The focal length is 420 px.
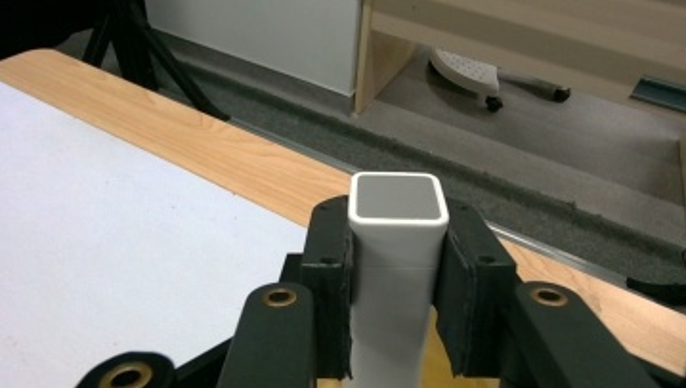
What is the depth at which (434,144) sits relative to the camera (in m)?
1.50

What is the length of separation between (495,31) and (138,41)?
3.768ft

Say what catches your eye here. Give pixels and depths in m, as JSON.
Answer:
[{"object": "white square tube", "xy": [396, 291], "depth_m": 0.094}]

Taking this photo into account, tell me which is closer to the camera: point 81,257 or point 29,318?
point 29,318

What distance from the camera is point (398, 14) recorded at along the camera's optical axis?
1271 mm

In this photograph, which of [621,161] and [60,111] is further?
[621,161]

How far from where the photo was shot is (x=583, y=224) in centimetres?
126.7

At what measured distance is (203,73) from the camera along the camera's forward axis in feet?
5.74

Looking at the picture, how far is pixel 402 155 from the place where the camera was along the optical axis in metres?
1.45

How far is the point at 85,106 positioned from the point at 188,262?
0.926ft

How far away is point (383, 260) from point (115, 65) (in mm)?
1936

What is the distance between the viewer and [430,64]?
1.90 m

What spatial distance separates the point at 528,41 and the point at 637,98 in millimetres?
324

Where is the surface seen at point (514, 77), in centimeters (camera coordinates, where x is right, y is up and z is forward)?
(78.9, 53.4, 189.0)

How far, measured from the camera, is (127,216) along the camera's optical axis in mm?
332

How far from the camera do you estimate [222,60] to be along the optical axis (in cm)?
170.0

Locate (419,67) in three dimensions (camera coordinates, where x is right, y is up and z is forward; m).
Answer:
(0.349, 0.573, 1.892)
